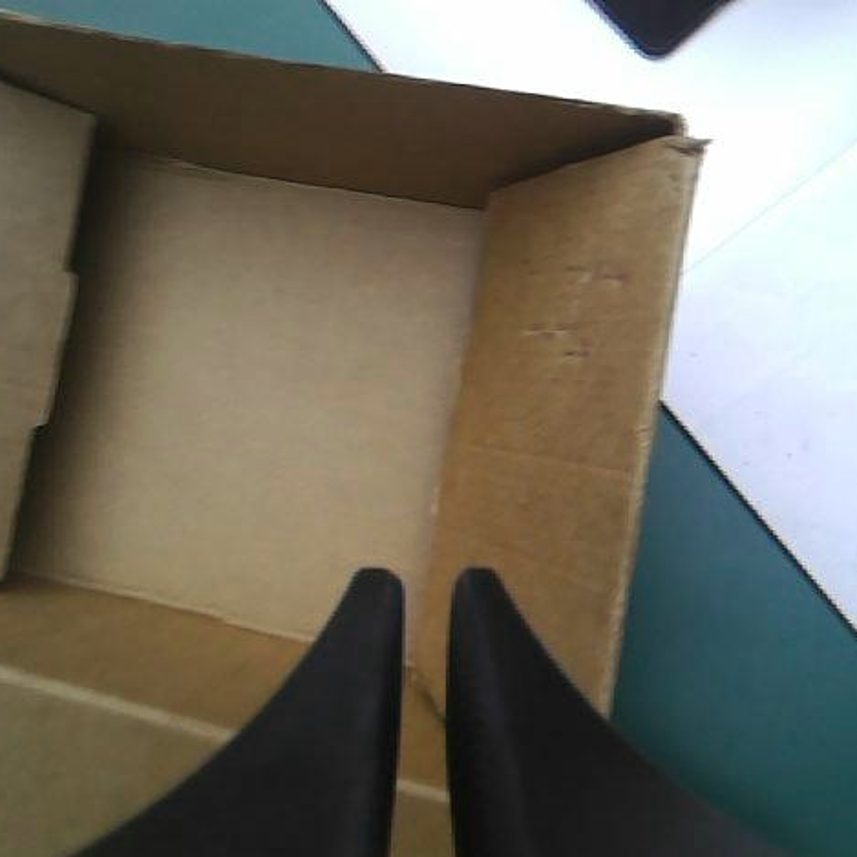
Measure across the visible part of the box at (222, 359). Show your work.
Real span ≈ 19.0 cm
Edges: (155, 786), (269, 61)
Apparent span = √((269 − 155)² + (786 − 61)²) = 734 px
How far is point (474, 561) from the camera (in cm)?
29.2
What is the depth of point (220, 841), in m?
0.062
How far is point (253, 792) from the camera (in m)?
0.070
